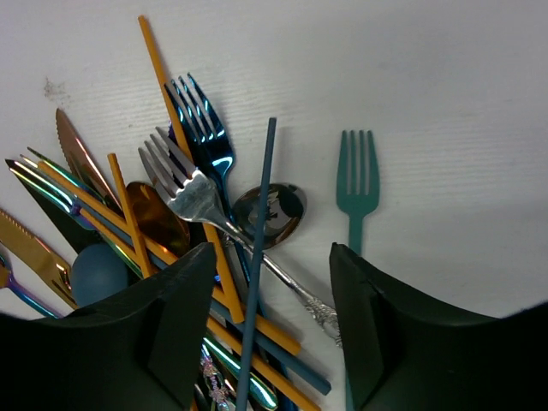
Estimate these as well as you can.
Prompt: which of the spot at pixel (x=63, y=134) and the spot at pixel (x=145, y=375) does the camera see from farther away
Response: the spot at pixel (x=63, y=134)

Prompt: which of the spot at pixel (x=15, y=195) and the spot at pixel (x=336, y=80) does the camera see from farther away
Response: the spot at pixel (x=15, y=195)

Prompt: how about the spot at pixel (x=327, y=52), is it farther than 0.5 m from the camera
Write 1 for yes and 0 for no.
Response: 0

